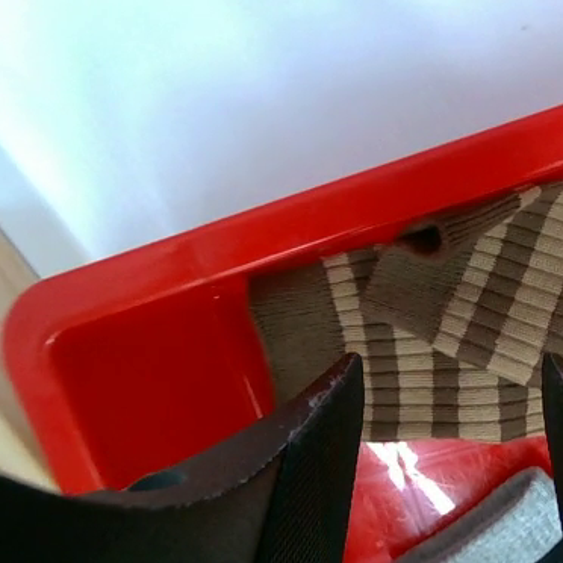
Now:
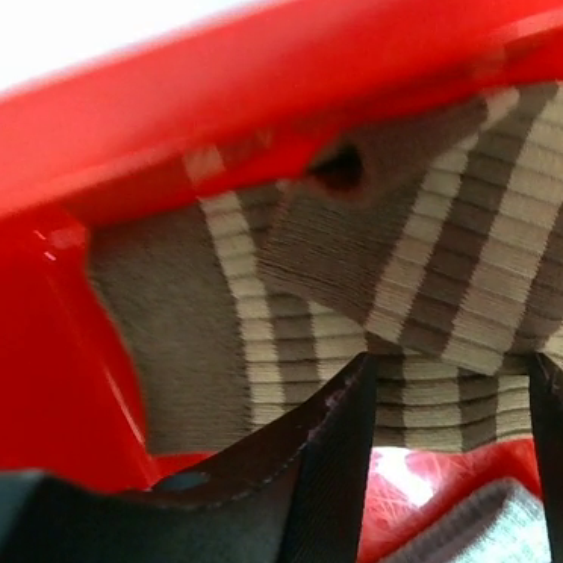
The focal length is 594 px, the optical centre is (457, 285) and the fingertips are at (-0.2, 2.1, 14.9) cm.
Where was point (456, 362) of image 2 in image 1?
[497, 372]
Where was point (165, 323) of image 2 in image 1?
[295, 343]
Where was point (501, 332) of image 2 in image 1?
[530, 350]
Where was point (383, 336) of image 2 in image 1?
[446, 353]
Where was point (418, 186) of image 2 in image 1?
[472, 248]
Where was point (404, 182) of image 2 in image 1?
[463, 245]
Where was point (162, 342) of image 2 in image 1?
[291, 357]
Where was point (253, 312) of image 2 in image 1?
[354, 337]
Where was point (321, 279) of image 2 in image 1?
[404, 310]
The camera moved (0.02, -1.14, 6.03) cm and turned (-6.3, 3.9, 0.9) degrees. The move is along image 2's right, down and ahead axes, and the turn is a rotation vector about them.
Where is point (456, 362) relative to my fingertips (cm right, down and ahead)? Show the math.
In image 1: (497, 372)
Lens distortion: small
With the camera's turn undone = (497, 372) rotated by (6.3, -3.9, -0.9) degrees = (457, 306)
Disparity in y = 306 - 362 = -56 px
Pixels from centre = 306 - 285 = 21 px
Depth = (focal length * move down - pixels from centre * move ahead) / disparity = (594 * (-1.14) - 21 * 6.03) / (-56) = (-677.16 - 126.63) / (-56) = -803.79 / (-56) = 14.4 cm
Right of the camera = (x - centre x) * depth / focal length = (456 - 457) * 14.4 / 594 = 0.0 cm
Down from the camera = (y - centre y) * depth / focal length = (362 - 285) * 14.4 / 594 = 1.9 cm
Offset = (right, down, depth) - fingertips = (0.0, 1.9, 14.4) - (-0.2, 2.1, 14.9) = (0.2, -0.2, -0.5) cm
Between the fingers? yes
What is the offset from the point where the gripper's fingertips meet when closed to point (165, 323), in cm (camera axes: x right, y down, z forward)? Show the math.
In image 1: (295, 343)
Lens distortion: small
With the camera's turn undone = (295, 343) rotated by (6.3, -3.9, -0.9) degrees = (252, 281)
Disparity in x = 252 - 165 = 87 px
Pixels from centre = 252 - 457 = -205 px
Depth = (focal length * move right - pixels from centre * move ahead) / disparity = (594 * 0.02 - (-205) * 6.03) / 87 = (11.88 - (-1236.15)) / 87 = 1248.03 / 87 = 14.3 cm
Right of the camera = (x - centre x) * depth / focal length = (165 - 457) * 14.3 / 594 = -7.0 cm
Down from the camera = (y - centre y) * depth / focal length = (323 - 285) * 14.3 / 594 = 0.9 cm
Offset = (right, down, depth) - fingertips = (-7.0, 0.9, 14.3) - (-0.2, 2.1, 14.9) = (-6.8, -1.2, -0.6) cm
Between the fingers? no
